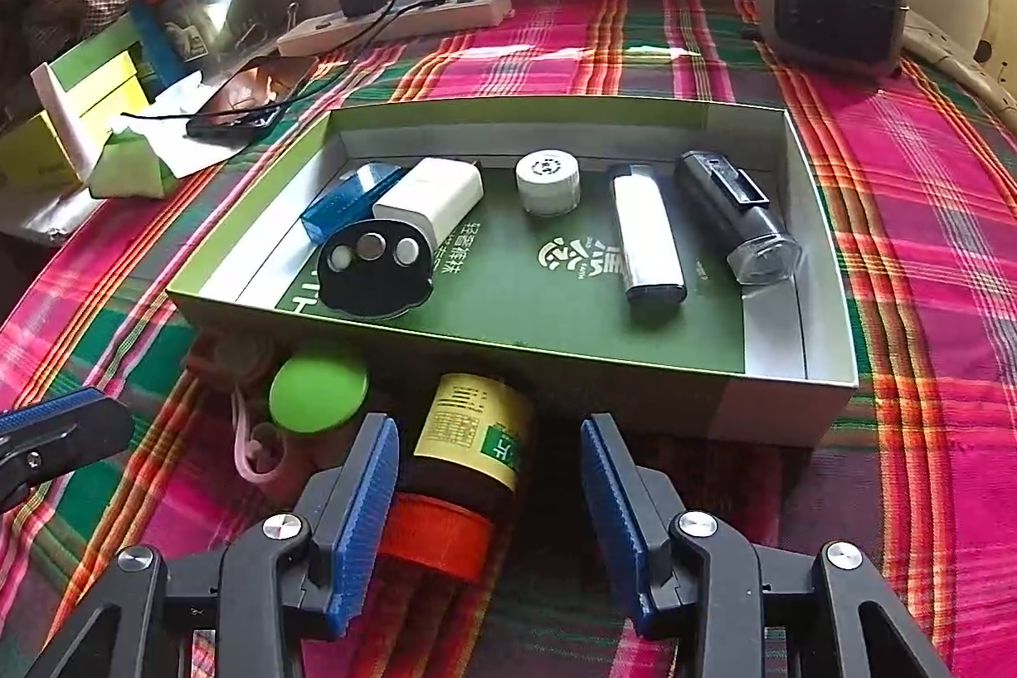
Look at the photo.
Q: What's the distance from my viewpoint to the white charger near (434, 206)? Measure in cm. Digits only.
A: 20.6
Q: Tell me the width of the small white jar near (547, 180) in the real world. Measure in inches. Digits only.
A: 1.0
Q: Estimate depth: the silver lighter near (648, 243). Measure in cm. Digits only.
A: 18.2
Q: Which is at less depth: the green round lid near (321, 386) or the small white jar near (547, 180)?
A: green round lid
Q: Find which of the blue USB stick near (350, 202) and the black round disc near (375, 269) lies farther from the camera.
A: blue USB stick
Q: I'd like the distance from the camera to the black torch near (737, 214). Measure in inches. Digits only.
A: 6.7
